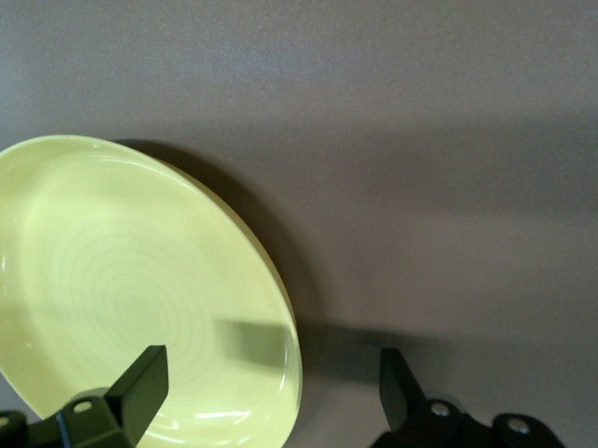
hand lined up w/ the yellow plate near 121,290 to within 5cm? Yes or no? no
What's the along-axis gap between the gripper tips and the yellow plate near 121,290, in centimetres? 1.8
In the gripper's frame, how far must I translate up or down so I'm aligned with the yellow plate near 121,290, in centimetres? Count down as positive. -2.6
